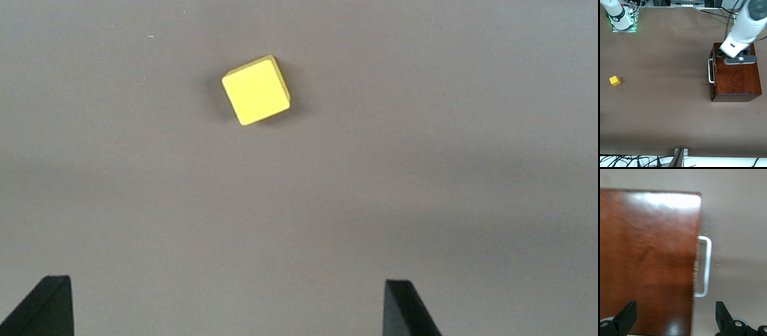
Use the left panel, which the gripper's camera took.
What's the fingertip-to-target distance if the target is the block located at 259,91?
Estimated at 33.3 cm.

